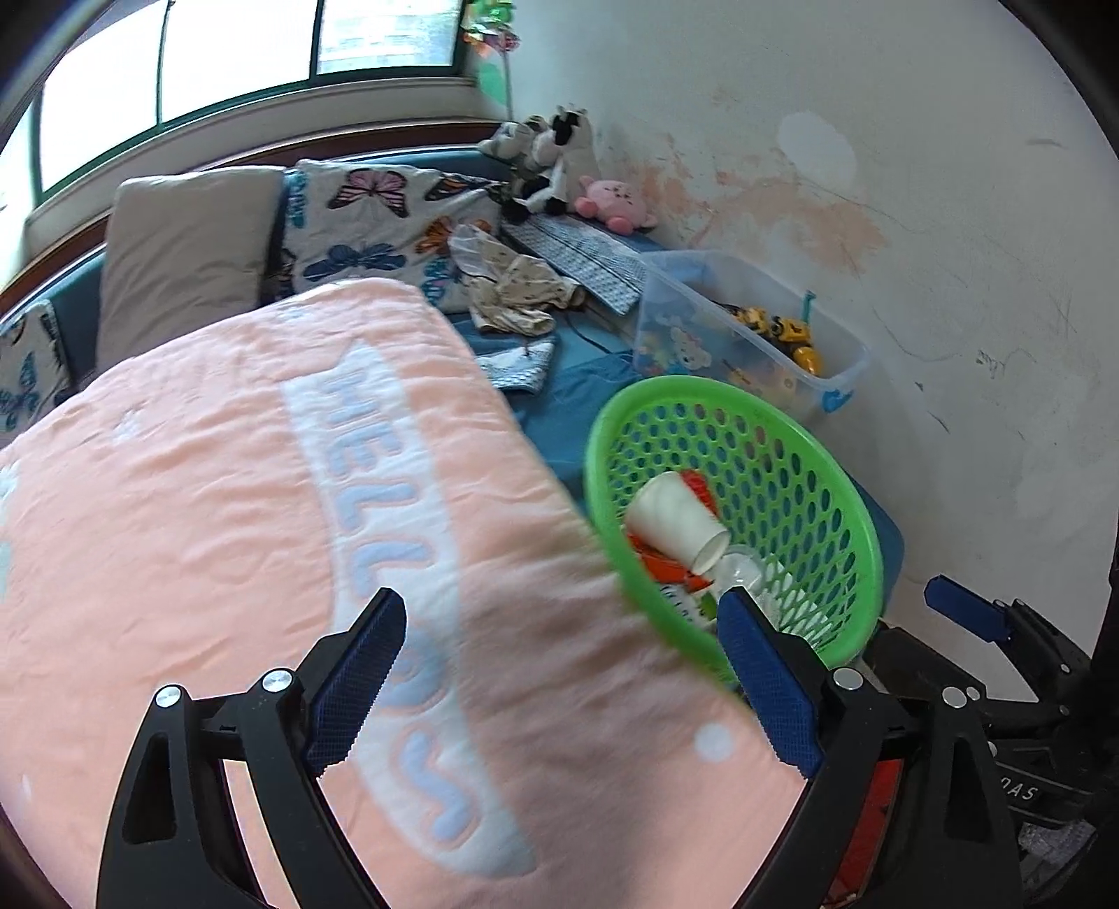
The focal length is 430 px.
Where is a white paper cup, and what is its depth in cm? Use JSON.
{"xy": [666, 516], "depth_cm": 38.1}
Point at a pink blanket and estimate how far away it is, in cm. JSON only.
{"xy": [211, 509], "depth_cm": 22.2}
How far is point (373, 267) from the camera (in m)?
0.893
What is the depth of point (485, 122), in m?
1.158
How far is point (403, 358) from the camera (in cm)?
34.7
